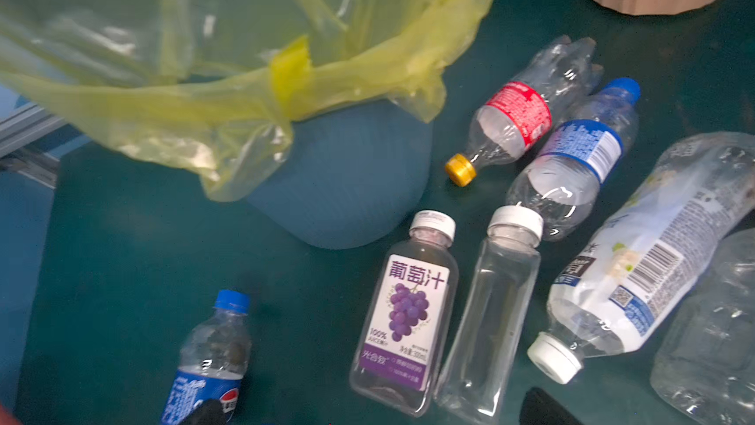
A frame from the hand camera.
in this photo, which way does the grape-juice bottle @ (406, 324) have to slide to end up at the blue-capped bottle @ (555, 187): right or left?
right
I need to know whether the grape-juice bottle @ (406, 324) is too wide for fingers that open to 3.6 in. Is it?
no
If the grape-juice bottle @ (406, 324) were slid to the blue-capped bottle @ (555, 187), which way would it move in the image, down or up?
up
